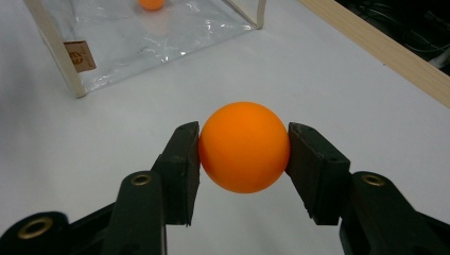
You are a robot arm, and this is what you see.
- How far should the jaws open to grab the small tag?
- 0.7 in
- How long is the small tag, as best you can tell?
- 1.2 in
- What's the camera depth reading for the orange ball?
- 3.1 in
